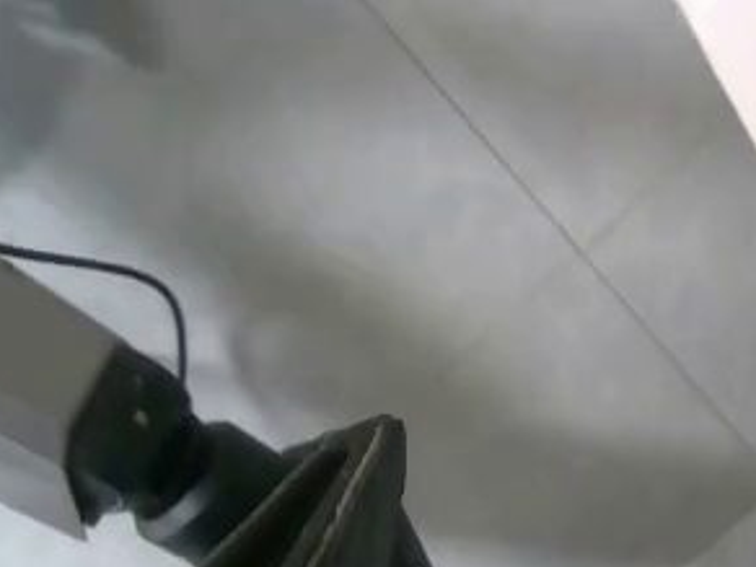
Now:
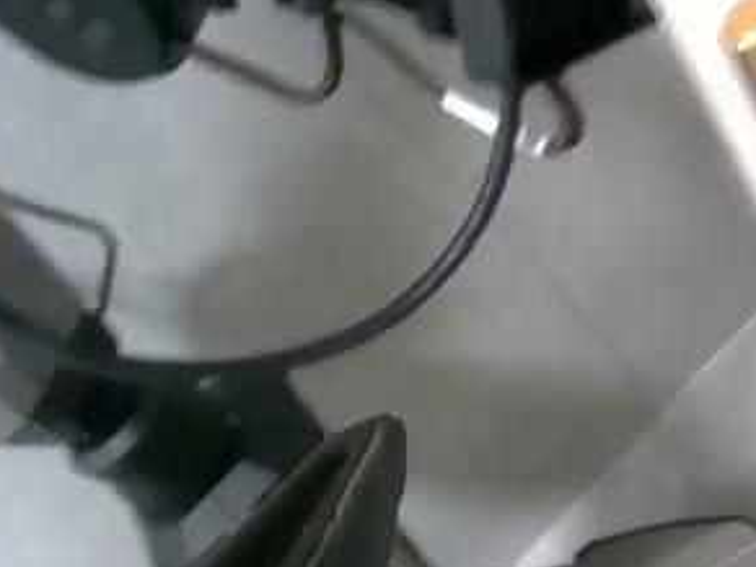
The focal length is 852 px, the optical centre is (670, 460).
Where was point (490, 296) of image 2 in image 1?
[597, 363]
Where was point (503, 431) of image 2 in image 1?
[600, 501]
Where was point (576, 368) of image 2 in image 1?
[683, 442]
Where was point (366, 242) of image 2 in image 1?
[469, 302]
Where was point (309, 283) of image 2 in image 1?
[406, 342]
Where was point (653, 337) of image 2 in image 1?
out of view
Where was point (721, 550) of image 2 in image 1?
out of view
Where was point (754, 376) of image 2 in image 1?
out of view
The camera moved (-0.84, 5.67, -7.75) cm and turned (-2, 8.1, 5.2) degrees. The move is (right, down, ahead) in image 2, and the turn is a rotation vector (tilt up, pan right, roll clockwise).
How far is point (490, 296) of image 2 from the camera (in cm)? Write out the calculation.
Same point in image 1: (597, 363)
Lens distortion: small
Corrected for the turn = (597, 363) rotated by (2, -8.1, -5.2) degrees = (463, 343)
Parallax in y = 343 − 296 = 47 px
Pixels from centre = 343 − 460 = -117 px
Depth = (focal length × move down − pixels from centre × move ahead) ÷ parallax = (852 × 5.67 − (-117) × (-7.75)) ÷ 47 = (4830.84 − 906.75) ÷ 47 = 3924.09 ÷ 47 = 83.5 cm
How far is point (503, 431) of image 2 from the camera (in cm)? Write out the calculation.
Same point in image 1: (600, 501)
Lens distortion: small
Corrected for the turn = (600, 501) rotated by (2, -8.1, -5.2) degrees = (480, 484)
Parallax in y = 484 − 431 = 53 px
Pixels from centre = 484 − 460 = 24 px
Depth = (focal length × move down − pixels from centre × move ahead) ÷ parallax = (852 × 5.67 − 24 × (-7.75)) ÷ 53 = (4830.84 − (-186)) ÷ 53 = 5016.84 ÷ 53 = 94.7 cm
